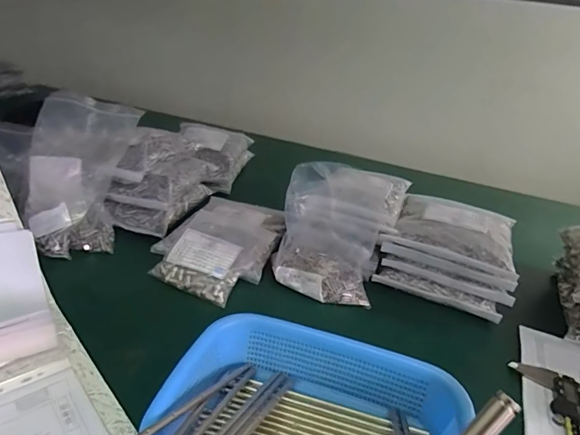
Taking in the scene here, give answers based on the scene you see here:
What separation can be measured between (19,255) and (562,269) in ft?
2.768

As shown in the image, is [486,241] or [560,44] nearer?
[486,241]

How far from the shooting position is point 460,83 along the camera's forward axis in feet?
5.867

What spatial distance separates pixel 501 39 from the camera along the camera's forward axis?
64.13 inches

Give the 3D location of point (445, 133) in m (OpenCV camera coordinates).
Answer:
(0.681, -0.370, 1.886)

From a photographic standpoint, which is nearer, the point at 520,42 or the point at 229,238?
the point at 229,238

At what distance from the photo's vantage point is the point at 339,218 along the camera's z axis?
675mm

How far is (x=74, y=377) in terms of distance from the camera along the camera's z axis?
1.576 ft

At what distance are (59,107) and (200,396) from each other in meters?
0.544

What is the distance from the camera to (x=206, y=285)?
2.062 ft

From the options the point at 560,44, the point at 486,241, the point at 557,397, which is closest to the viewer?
the point at 557,397

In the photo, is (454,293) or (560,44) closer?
(454,293)

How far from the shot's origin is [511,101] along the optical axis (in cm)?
172.2

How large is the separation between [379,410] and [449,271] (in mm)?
250

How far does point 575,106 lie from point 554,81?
4.75 inches

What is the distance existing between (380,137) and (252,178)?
45.67 inches

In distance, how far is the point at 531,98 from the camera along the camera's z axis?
1.677 meters

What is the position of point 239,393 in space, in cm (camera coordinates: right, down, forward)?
(-5.6, 19.6, 47.8)

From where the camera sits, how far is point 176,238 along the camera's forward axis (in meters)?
0.689

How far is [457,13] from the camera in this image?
1.624 metres

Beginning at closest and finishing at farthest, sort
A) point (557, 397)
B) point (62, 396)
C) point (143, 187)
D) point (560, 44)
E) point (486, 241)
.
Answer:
point (62, 396) → point (557, 397) → point (486, 241) → point (143, 187) → point (560, 44)

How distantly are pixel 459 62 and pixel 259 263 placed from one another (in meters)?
1.484

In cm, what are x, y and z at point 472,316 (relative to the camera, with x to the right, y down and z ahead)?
(27.7, 15.1, 65.5)
